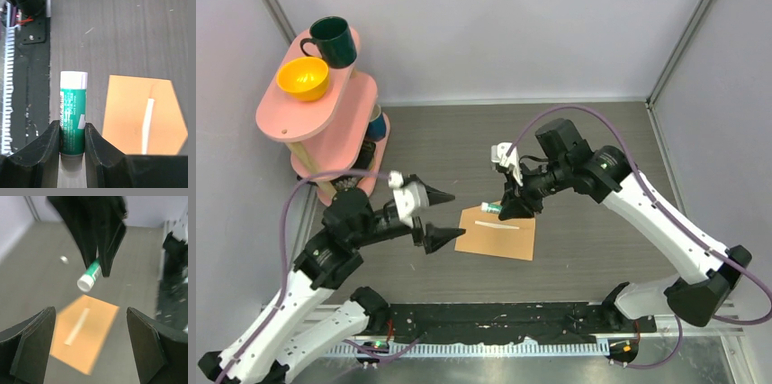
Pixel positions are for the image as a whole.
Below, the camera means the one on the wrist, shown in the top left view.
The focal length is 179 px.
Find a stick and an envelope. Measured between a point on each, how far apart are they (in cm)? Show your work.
Stick: pixel (73, 116), depth: about 12.4 cm
Envelope: pixel (143, 116), depth: about 38.2 cm
Offset across the image: about 14.8 cm
Depth offset = 38.2 - 12.4 = 25.8 cm
Total distance = sqrt(offset across the image^2 + depth offset^2) = sqrt(14.8^2 + 25.8^2) = 29.7 cm
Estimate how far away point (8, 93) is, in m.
0.462
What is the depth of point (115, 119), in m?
0.395
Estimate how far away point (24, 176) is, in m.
0.047
